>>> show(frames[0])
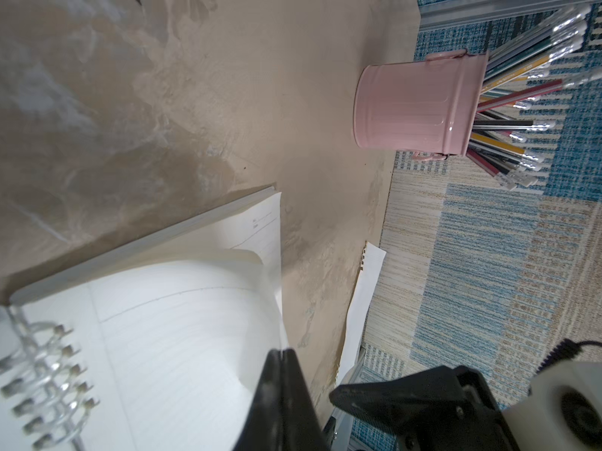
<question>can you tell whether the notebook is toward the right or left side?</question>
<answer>left</answer>
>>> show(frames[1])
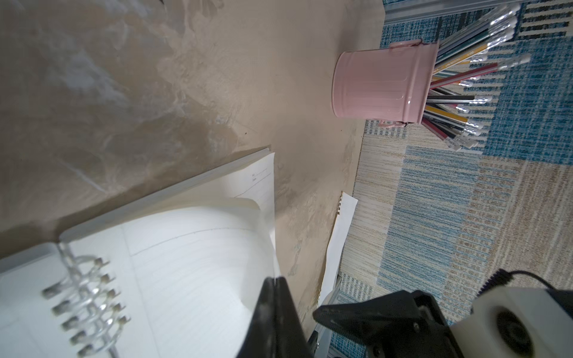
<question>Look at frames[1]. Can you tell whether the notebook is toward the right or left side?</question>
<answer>left</answer>
